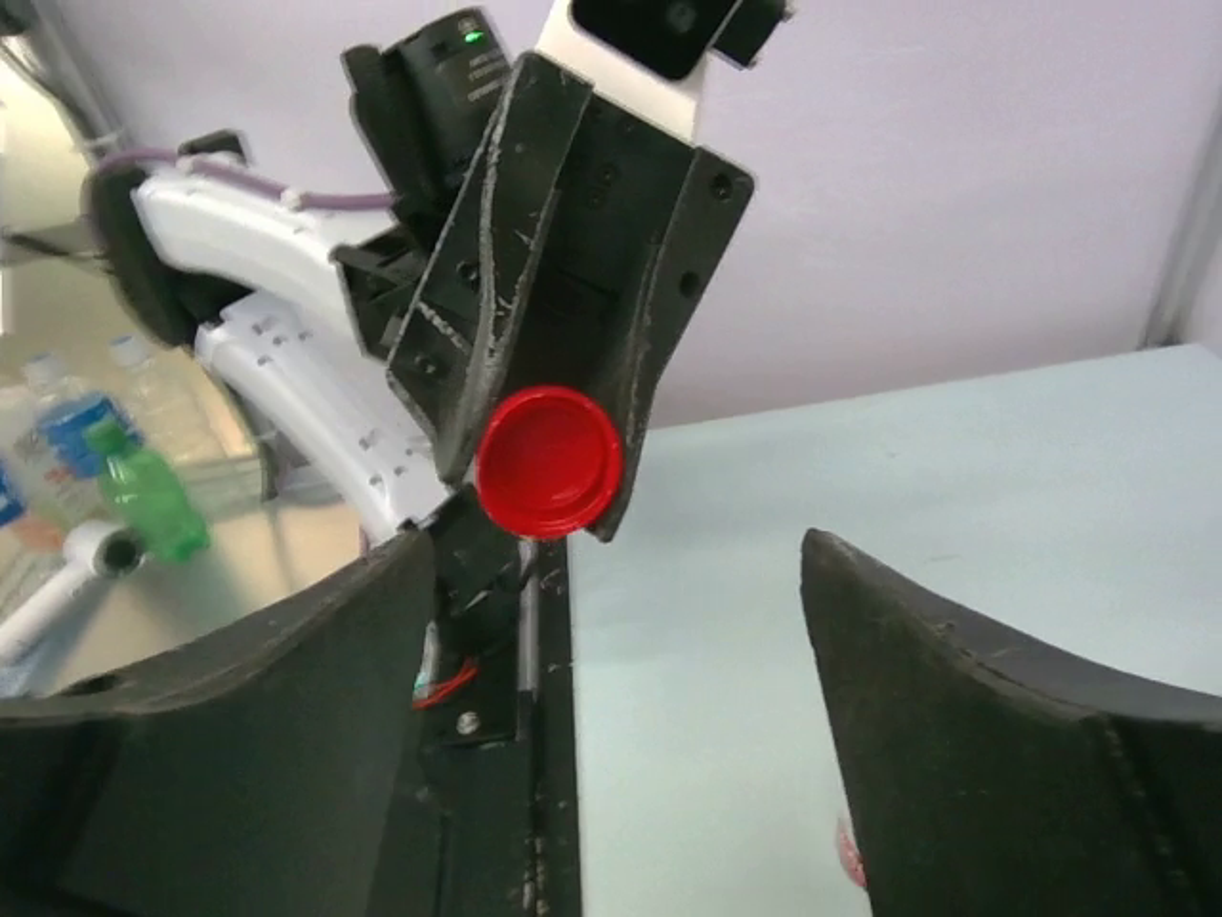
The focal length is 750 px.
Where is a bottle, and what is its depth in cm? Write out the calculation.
Pixel: (142, 486)
Opposite edges: (99, 424), (188, 557)
Size in the image = √((188 - 99)² + (557 - 424)²) = 160 px
Real size ≈ 15.9 cm
Distance = focal length × real size / size in the image = 750 × 15.9 / 160 = 74.5 cm
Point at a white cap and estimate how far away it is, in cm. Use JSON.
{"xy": [128, 352], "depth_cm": 75.2}
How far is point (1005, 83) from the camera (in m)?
0.673
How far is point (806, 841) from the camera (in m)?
0.464
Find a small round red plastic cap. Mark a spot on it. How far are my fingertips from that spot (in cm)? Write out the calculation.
Where the fingertips would meet: pixel (613, 548), depth ≈ 14.9 cm
Small round red plastic cap: pixel (548, 459), depth ≈ 16.2 cm
Forward = object depth - fingertip depth = 16.2 - 14.9 = 1.3 cm
Right of the fingertips ≈ -1.4 cm
Down from the fingertips ≈ -1.8 cm
Total distance = √(forward² + right² + down²) = √(1.3² + (-1.4)² + (-1.8)²) = 2.6 cm
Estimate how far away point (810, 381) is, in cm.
85.2
